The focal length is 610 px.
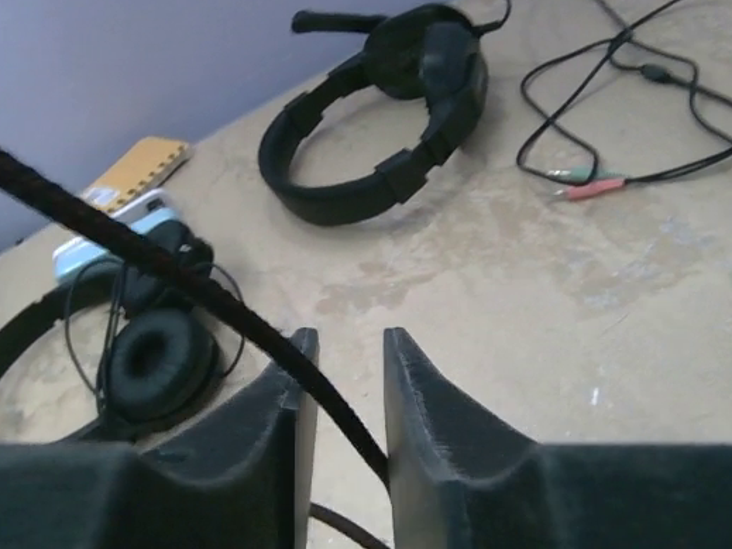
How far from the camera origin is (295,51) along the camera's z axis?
0.631 metres

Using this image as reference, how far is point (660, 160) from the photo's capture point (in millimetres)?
372

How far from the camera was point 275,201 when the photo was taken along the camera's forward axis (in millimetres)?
472

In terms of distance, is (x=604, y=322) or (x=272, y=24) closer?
(x=604, y=322)

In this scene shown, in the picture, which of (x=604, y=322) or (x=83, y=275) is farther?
(x=83, y=275)

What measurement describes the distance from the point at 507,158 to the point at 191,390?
0.829ft

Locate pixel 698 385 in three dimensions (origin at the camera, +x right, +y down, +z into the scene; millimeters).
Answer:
(148, 50, 273)

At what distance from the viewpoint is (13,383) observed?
42.8 cm

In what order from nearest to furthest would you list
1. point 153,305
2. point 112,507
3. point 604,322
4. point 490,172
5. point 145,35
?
point 112,507
point 604,322
point 153,305
point 490,172
point 145,35

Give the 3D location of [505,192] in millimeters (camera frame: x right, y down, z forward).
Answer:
(90, -53, 396)

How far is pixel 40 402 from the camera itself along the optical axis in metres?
0.405

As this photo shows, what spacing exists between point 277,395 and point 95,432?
0.274 m

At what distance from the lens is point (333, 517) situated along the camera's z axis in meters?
0.286

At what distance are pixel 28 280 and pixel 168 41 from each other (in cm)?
25.5

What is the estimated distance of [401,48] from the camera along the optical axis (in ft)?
1.537

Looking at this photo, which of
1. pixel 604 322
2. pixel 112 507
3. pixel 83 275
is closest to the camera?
pixel 112 507

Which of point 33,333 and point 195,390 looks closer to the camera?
point 195,390

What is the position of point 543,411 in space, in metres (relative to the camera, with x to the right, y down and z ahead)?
(0.083, 0.064, 0.288)

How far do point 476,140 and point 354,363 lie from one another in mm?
197

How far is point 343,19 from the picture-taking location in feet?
1.558

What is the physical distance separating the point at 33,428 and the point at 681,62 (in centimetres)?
50.2

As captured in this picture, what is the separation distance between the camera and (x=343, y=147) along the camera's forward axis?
491 millimetres

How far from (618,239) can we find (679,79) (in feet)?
0.484
